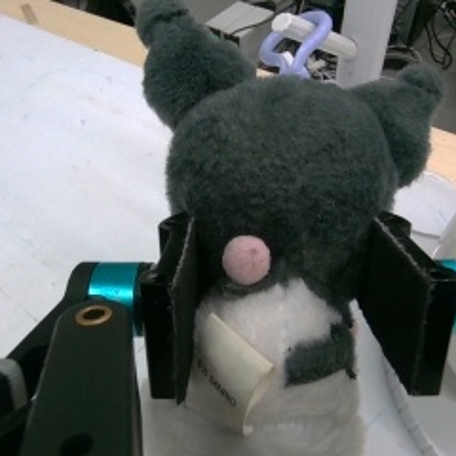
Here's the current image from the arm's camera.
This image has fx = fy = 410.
> Panning which way, right or left, would bring the dark plush toy through the centre of the view before it exits?
Right
> Suppose two grippers wait at opposite side edges of the image. Which one, right or left, has the shorter reach to the dark plush toy?
Right
> If you pan a magnifier upward starting at the photo's bottom edge, which of the dark plush toy or the small paper tag located at (230, 373) does it pass over first?
The small paper tag
